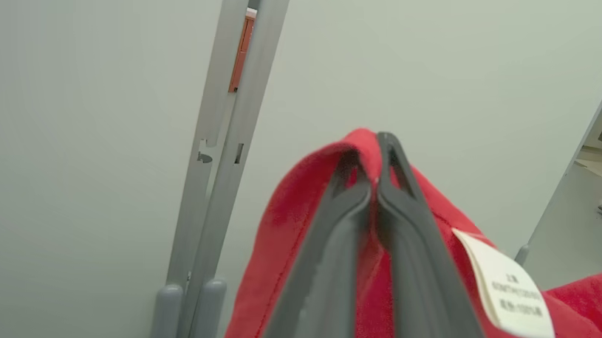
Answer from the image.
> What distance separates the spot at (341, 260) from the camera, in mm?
68 millimetres
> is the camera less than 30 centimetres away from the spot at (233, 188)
No
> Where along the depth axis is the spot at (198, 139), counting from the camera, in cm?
54.9 centimetres
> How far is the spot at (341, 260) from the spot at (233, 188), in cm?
55.5 centimetres
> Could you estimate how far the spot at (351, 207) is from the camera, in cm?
7.7 centimetres
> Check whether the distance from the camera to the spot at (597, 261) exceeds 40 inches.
Yes
